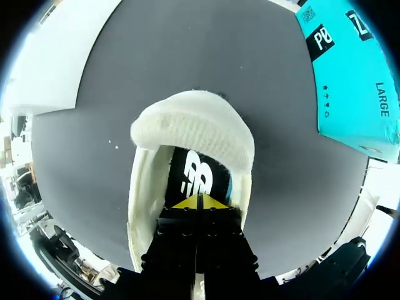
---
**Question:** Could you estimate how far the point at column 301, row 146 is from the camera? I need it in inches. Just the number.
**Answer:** 5.9

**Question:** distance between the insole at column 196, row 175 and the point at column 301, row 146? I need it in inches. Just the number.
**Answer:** 6.0

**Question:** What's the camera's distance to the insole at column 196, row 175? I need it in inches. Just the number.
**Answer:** 4.7

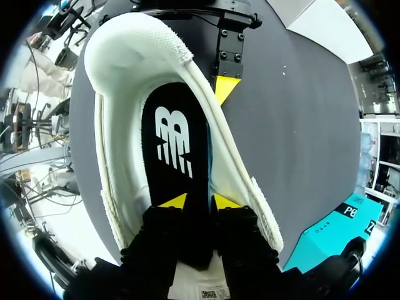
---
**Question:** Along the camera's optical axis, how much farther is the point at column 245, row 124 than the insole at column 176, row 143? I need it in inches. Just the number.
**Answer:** 1.2

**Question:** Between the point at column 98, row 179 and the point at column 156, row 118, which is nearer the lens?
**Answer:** point at column 156, row 118

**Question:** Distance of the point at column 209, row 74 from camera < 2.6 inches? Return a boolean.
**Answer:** false

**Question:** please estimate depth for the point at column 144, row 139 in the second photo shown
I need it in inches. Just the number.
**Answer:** 4.6

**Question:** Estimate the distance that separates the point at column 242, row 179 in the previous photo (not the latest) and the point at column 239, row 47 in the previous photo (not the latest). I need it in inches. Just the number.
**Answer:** 6.6

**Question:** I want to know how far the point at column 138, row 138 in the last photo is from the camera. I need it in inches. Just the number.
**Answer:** 4.5

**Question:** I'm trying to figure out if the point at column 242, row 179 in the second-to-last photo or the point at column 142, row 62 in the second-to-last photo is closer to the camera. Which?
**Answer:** point at column 242, row 179 in the second-to-last photo

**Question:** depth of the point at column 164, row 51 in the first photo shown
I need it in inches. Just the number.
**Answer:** 5.4

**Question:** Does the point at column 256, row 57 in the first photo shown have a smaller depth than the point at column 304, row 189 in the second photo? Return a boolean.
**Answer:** true

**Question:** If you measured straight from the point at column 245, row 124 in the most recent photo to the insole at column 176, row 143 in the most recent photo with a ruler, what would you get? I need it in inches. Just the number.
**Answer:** 3.3

